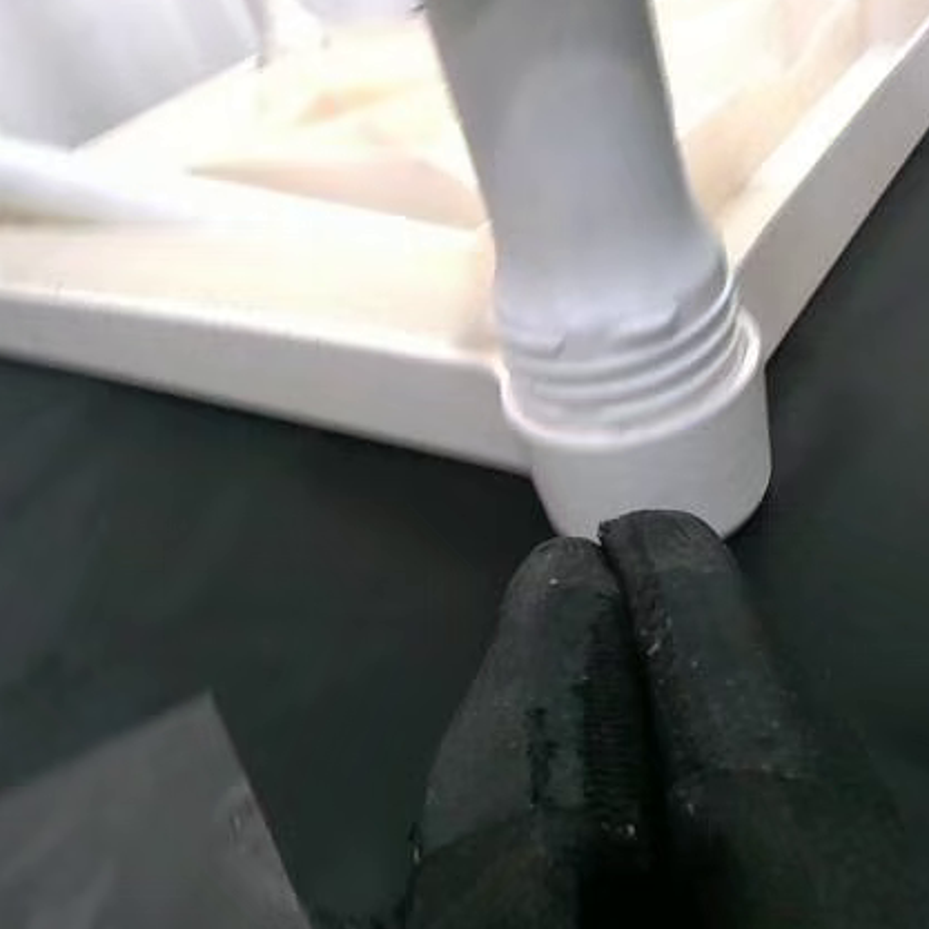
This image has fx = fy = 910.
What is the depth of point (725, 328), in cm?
14.5
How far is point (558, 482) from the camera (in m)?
0.156
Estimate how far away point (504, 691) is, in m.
0.066
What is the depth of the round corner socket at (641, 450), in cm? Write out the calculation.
Physical span ≈ 4.2 cm
Edge pixels: (535, 481), (766, 415)
Span in pixels = √((766 − 535)² + (481 − 415)²) = 240 px
Distance = focal length × physical span / span in pixels = 910 × 4.2 / 240 = 15.9 cm
